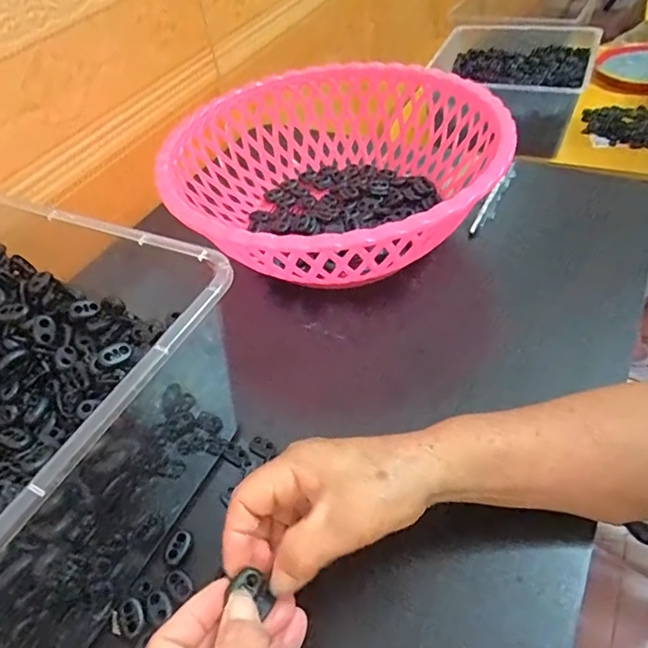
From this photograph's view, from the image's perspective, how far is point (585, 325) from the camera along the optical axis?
3.904 ft

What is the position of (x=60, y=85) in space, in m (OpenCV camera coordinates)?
(-0.237, -0.214, 0.471)

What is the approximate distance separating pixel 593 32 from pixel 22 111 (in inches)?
38.89

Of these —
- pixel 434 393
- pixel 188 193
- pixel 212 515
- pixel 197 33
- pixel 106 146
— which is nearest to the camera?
pixel 212 515

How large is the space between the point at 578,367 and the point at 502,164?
1011 mm

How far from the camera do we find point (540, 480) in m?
0.284

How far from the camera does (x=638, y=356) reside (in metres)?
1.167

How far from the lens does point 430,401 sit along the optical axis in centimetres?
136.9

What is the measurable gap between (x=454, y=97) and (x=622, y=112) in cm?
69.3

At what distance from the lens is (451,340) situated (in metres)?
1.294

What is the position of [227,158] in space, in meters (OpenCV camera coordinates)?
(-0.099, -0.171, 0.542)

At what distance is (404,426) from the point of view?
1.396 metres

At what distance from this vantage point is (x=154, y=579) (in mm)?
313

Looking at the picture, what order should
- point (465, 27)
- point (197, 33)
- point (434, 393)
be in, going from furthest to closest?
point (434, 393) → point (465, 27) → point (197, 33)

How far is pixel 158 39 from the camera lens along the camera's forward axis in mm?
542

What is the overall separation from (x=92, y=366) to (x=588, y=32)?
1067 millimetres

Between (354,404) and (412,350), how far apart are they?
0.221m

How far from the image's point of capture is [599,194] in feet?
3.164

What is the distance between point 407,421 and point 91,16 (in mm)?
1141

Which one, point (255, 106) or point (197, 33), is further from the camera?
point (197, 33)

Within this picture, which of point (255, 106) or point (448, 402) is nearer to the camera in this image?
point (255, 106)

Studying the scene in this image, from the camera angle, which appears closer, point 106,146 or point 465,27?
point 106,146

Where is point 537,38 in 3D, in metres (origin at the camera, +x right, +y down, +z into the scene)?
(0.403, -0.539, 0.989)
